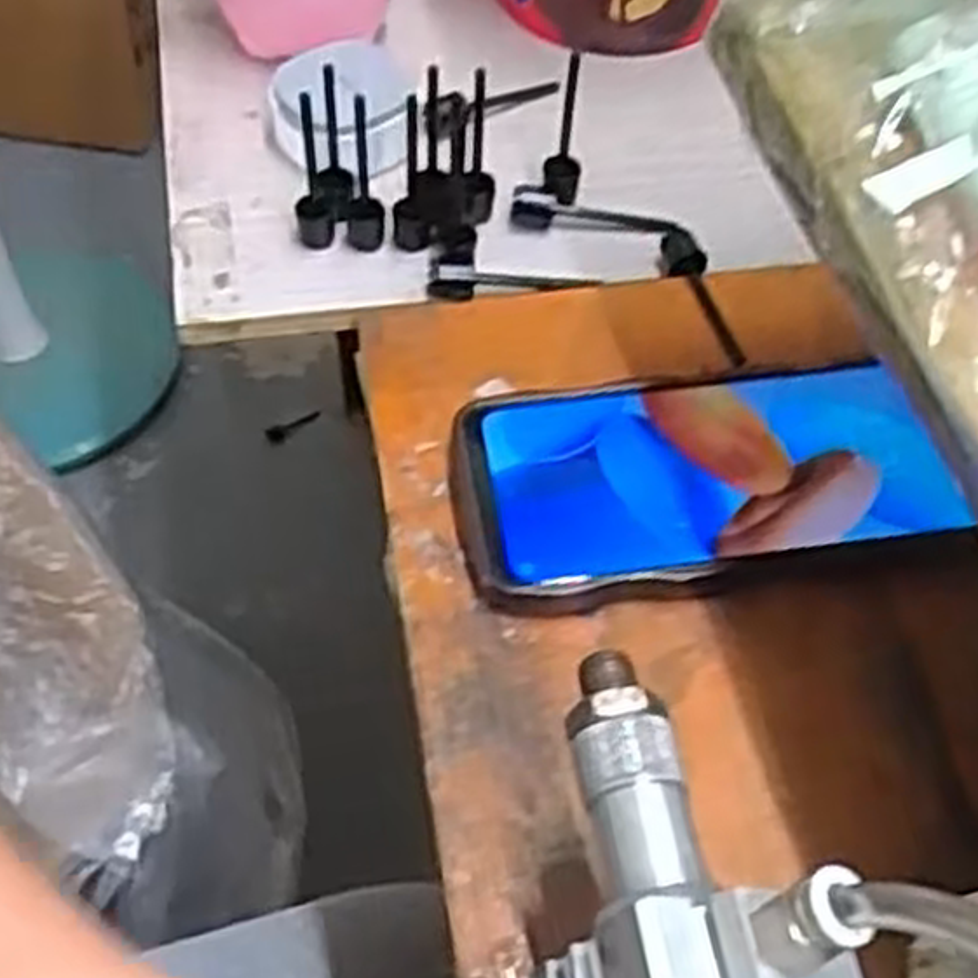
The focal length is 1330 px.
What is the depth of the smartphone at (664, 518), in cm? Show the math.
Edge pixels: (455, 515), (951, 466)
Physical size across the view ≈ 16.0 cm
Size in pixels = √((951 − 455)² + (515 − 466)²) = 498 px
Distance from the camera = focal length × physical size ÷ size in pixels = 1330 × 16.0 ÷ 498 = 42.7 cm
